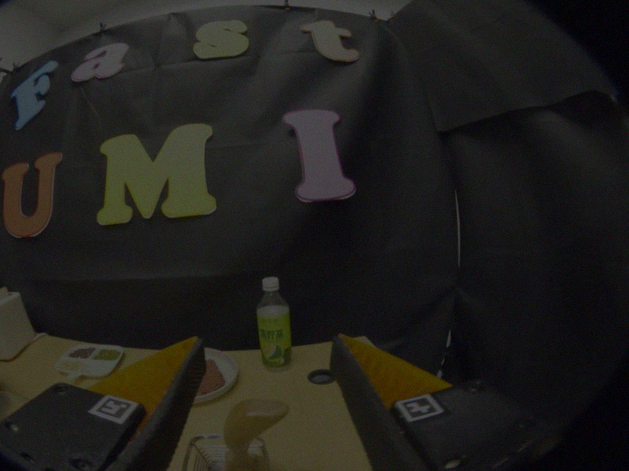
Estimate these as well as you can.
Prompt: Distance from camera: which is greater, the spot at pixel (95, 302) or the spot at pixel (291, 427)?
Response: Looks like the spot at pixel (95, 302).

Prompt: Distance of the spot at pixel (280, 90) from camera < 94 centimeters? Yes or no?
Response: Yes

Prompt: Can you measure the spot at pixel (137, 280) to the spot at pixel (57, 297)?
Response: Estimated: 31.8 centimeters.

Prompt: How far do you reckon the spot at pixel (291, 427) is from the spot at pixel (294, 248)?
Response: It comes to 49.6 centimeters.

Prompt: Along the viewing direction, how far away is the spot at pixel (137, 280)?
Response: Estimated at 58.3 centimeters.

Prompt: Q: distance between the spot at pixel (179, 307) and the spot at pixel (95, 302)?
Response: 26.9 centimeters or so.

